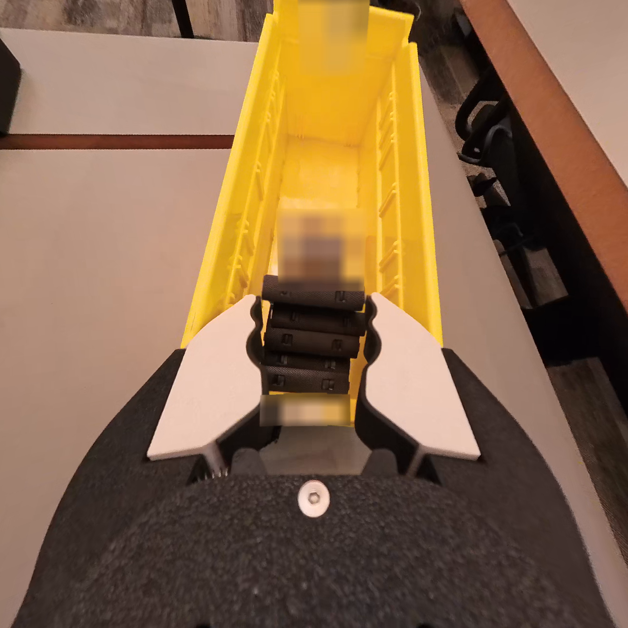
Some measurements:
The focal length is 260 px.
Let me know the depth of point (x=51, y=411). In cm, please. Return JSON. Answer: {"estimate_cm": 17.8}
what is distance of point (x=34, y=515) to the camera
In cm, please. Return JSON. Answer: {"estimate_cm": 15.9}
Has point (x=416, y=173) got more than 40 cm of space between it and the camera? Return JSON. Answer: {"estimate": false}
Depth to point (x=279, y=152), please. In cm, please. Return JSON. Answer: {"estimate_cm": 23.6}
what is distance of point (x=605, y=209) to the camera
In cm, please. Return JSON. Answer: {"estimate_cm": 18.3}
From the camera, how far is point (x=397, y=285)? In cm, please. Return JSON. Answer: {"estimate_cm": 15.1}
